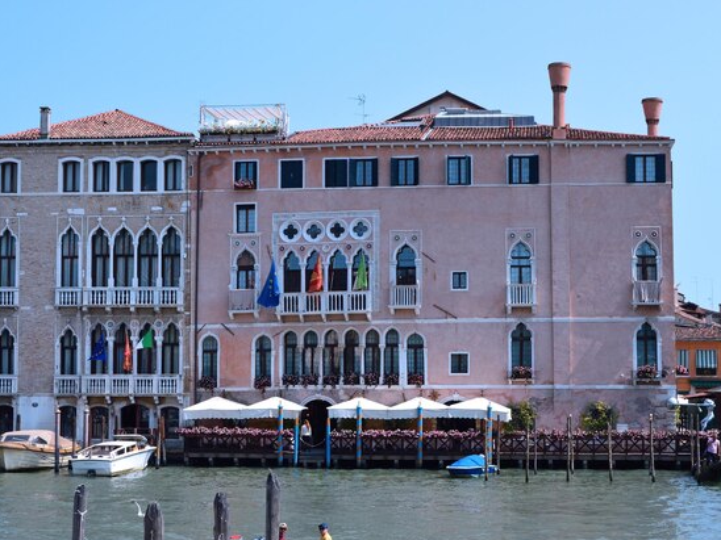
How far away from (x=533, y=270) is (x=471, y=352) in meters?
3.12

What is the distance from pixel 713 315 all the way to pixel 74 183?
4006 centimetres

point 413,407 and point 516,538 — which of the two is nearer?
point 516,538

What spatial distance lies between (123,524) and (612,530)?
981 centimetres

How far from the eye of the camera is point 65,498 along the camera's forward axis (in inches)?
1451

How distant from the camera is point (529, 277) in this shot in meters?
47.3

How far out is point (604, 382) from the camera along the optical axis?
4670 centimetres

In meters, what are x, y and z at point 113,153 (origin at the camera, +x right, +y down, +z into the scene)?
(-7.79, -3.70, 49.46)

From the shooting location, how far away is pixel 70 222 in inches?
1948

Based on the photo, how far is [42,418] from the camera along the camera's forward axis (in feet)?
161

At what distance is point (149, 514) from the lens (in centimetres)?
2256

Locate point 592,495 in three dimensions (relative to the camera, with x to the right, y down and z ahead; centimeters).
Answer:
(547, 533, 3699)

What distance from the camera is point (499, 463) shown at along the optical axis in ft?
145

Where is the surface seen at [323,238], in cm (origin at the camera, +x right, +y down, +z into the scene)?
(-116, -97, 4833)

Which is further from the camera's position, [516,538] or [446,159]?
[446,159]

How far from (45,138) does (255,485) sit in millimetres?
15742

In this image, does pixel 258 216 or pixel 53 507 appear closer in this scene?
pixel 53 507

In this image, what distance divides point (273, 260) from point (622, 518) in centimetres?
1847

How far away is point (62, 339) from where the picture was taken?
49594mm

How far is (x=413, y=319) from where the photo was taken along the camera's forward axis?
47581 mm

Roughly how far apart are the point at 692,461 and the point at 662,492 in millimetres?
5078
